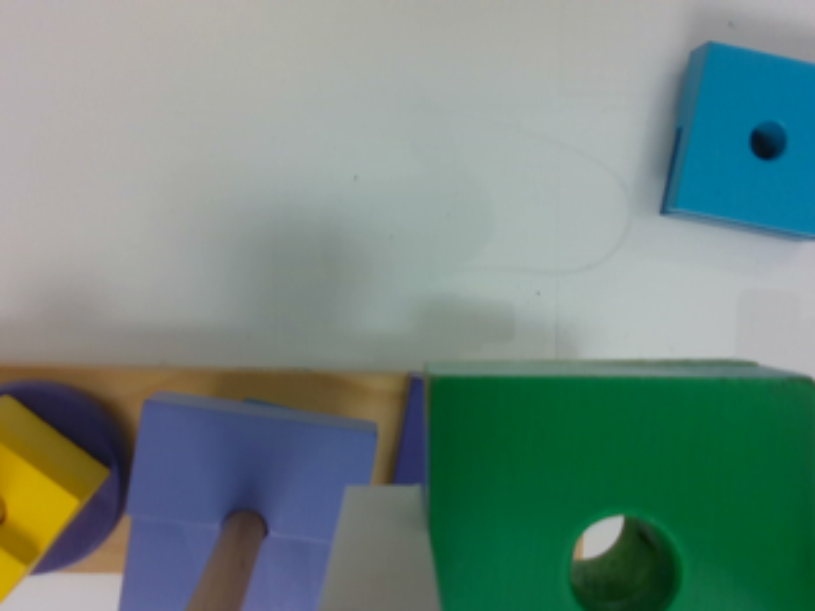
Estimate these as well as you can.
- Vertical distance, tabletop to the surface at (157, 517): 8.9 centimeters
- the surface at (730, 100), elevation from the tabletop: 2.5 centimeters
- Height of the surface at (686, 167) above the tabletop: 2.4 centimeters
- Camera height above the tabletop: 34.7 centimeters
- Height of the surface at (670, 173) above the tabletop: 0.0 centimeters
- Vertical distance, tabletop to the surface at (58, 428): 3.7 centimeters
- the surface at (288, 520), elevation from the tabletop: 8.8 centimeters
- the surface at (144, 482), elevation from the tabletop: 9.0 centimeters
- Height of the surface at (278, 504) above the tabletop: 8.8 centimeters
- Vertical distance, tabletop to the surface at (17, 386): 3.3 centimeters
